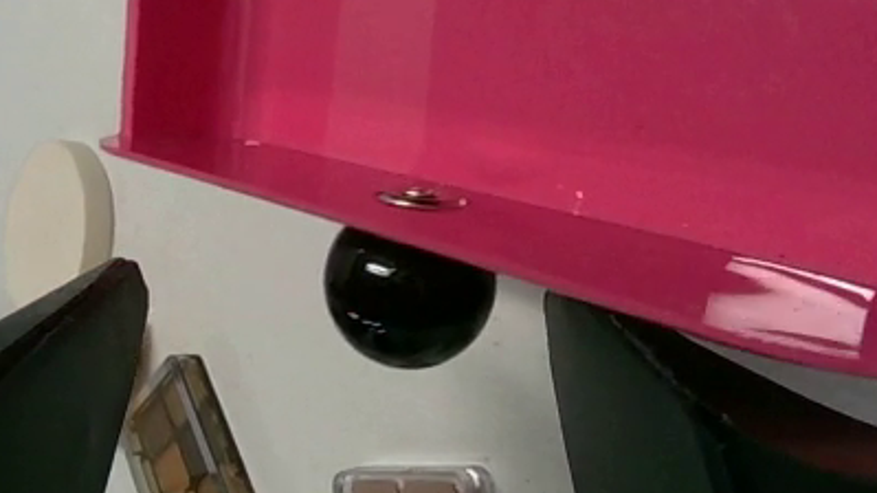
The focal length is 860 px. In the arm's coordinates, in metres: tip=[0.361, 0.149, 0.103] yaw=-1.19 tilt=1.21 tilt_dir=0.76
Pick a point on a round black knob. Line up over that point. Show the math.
Round black knob: pixel (412, 307)
Going straight down, the gripper lands at: (344, 282)
Offset right in the image ≈ 0.013 m
Offset up in the image ≈ -0.004 m
Image right, in the arm's axes = (cos(yaw), sin(yaw)) = (cos(-1.19), sin(-1.19)) = (0.372, -0.928)
Image up, in the arm's axes = (-sin(yaw), cos(yaw)) = (0.928, 0.372)
Move = offset right × image right + offset up × image up = 0.013 × (0.372, -0.928) + (-0.004) × (0.928, 0.372) = (0.001, -0.014) m
Target = tip + move = (0.361, 0.149) + (0.001, -0.014) = (0.362, 0.135) m
Length of the move = √(0.001² + (-0.014)²) = 0.014 m
Lined up before moving (within 0.02 m)? 0.014 < 0.02, so yes
